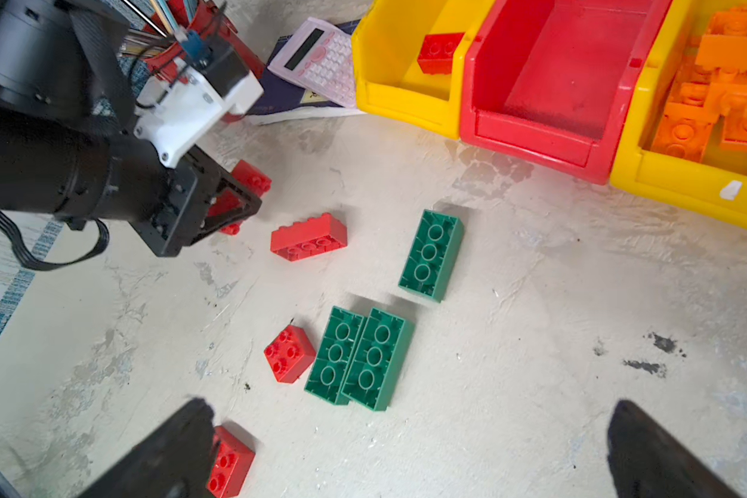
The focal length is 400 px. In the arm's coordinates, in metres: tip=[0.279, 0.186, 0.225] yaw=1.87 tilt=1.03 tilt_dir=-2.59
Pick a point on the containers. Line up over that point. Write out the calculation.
Containers: pixel (537, 140)
Going straight down, the gripper lands at: (530, 438)
Offset right in the image ≈ 0.039 m
Offset up in the image ≈ 0.181 m
Image right, in the arm's axes = (cos(yaw), sin(yaw)) = (cos(1.87), sin(1.87)) = (-0.295, 0.956)
Image up, in the arm's axes = (-sin(yaw), cos(yaw)) = (-0.956, -0.295)
Move = offset right × image right + offset up × image up = 0.039 × (-0.295, 0.956) + 0.181 × (-0.956, -0.295) = (-0.185, -0.016) m
New position = tip + move = (0.279, 0.186) + (-0.185, -0.016) = (0.094, 0.170) m
Length of the move = √((-0.185)² + (-0.016)²) = 0.186 m
Lined up to begin with (within 0.02 m)? 0.186 ≥ 0.02, so no
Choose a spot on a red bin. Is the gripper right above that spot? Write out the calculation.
Red bin: pixel (588, 6)
Going straight down, the gripper lands at: (530, 438)
Offset right in the image ≈ 0.104 m
Offset up in the image ≈ 0.327 m
Image right, in the arm's axes = (cos(yaw), sin(yaw)) = (cos(1.87), sin(1.87)) = (-0.295, 0.956)
Image up, in the arm's axes = (-sin(yaw), cos(yaw)) = (-0.956, -0.295)
Move = offset right × image right + offset up × image up = 0.104 × (-0.295, 0.956) + 0.327 × (-0.956, -0.295) = (-0.343, 0.003) m
New position = tip + move = (0.279, 0.186) + (-0.343, 0.003) = (-0.064, 0.189) m
Length of the move = √((-0.343)² + 0.003²) = 0.343 m
Lined up (within 0.02 m)? 0.343 ≥ 0.02, so no
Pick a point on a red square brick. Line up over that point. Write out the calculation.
Red square brick: pixel (290, 352)
Going straight down, the gripper lands at: (530, 438)
Offset right in the image ≈ -0.182 m
Offset up in the image ≈ 0.060 m
Image right, in the arm's axes = (cos(yaw), sin(yaw)) = (cos(1.87), sin(1.87)) = (-0.295, 0.956)
Image up, in the arm's axes = (-sin(yaw), cos(yaw)) = (-0.956, -0.295)
Move = offset right × image right + offset up × image up = -0.182 × (-0.295, 0.956) + 0.060 × (-0.956, -0.295) = (-0.004, -0.192) m
New position = tip + move = (0.279, 0.186) + (-0.004, -0.192) = (0.275, -0.006) m
Length of the move = √((-0.004)² + (-0.192)²) = 0.192 m
Lined up to begin with (within 0.02 m)? 0.192 ≥ 0.02, so no
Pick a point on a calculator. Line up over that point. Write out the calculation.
Calculator: pixel (323, 59)
Going straight down, the gripper lands at: (530, 438)
Offset right in the image ≈ -0.172 m
Offset up in the image ≈ 0.354 m
Image right, in the arm's axes = (cos(yaw), sin(yaw)) = (cos(1.87), sin(1.87)) = (-0.295, 0.956)
Image up, in the arm's axes = (-sin(yaw), cos(yaw)) = (-0.956, -0.295)
Move = offset right × image right + offset up × image up = -0.172 × (-0.295, 0.956) + 0.354 × (-0.956, -0.295) = (-0.288, -0.269) m
New position = tip + move = (0.279, 0.186) + (-0.288, -0.269) = (-0.009, -0.083) m
Length of the move = √((-0.288)² + (-0.269)²) = 0.394 m
Lined up to begin with (within 0.02 m)? 0.394 ≥ 0.02, so no
